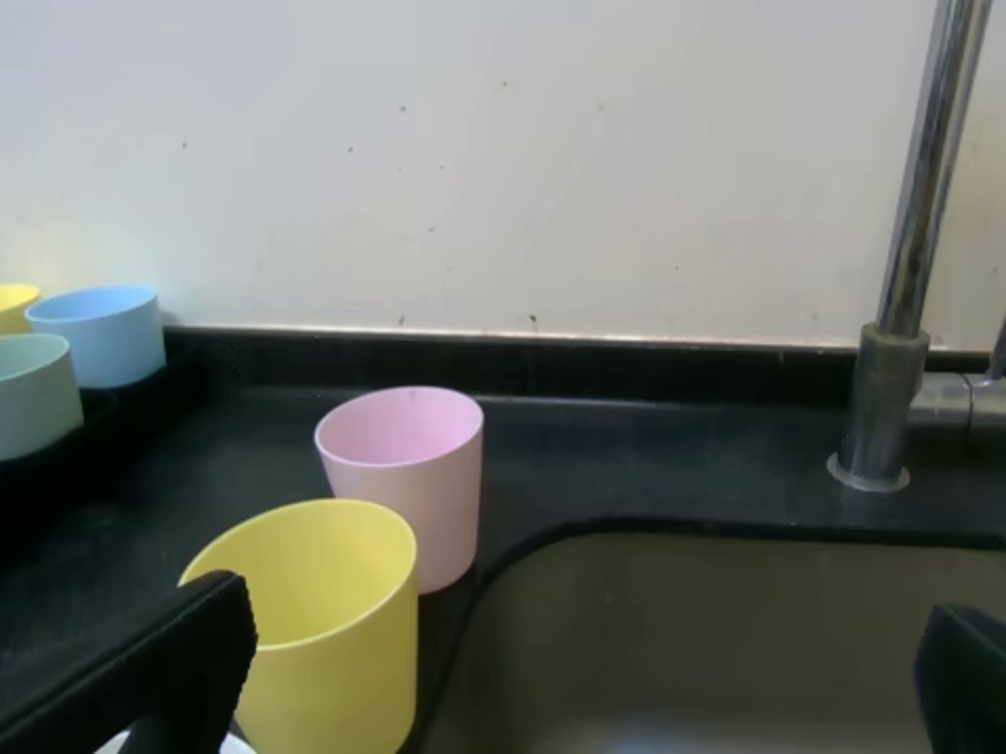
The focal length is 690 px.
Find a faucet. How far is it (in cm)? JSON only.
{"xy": [904, 398], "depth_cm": 39.2}
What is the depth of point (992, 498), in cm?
40.0
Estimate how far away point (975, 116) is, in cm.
43.1
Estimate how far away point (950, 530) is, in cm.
37.5
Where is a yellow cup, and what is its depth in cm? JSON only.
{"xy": [320, 553], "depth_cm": 26.2}
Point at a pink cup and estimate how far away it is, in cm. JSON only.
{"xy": [400, 437], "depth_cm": 34.3}
